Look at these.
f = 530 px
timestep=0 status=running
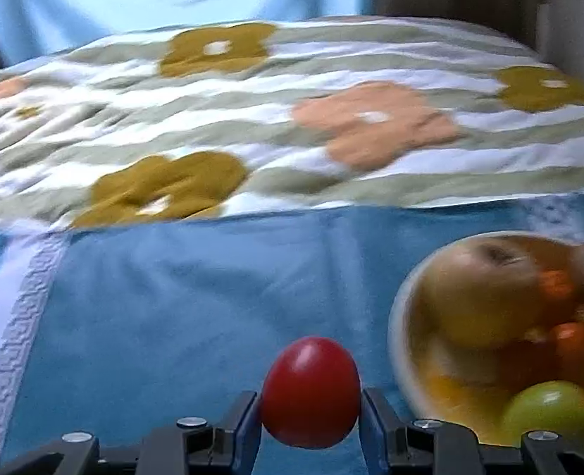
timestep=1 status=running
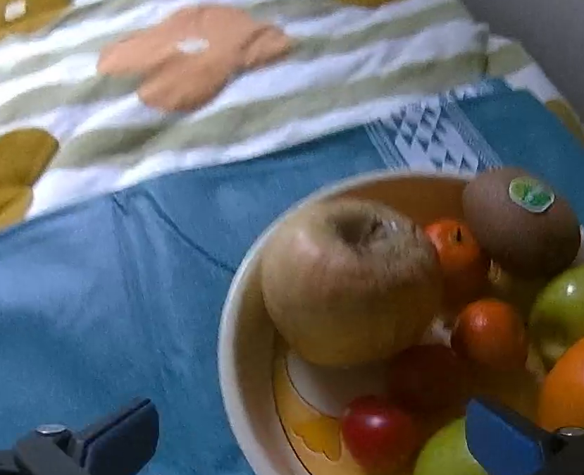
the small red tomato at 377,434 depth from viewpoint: 196 millimetres
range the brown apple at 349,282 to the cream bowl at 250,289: 55 millimetres
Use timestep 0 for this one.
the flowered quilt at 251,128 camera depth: 925 millimetres
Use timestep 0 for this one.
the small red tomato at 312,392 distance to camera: 140 millimetres
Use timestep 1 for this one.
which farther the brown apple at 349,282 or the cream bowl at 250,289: the cream bowl
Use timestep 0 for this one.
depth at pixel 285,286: 391 millimetres
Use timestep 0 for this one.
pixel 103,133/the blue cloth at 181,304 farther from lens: pixel 103,133
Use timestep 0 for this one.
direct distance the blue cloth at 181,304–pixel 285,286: 80 millimetres
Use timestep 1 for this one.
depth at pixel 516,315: 221 millimetres
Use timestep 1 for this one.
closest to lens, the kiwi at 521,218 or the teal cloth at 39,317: the kiwi
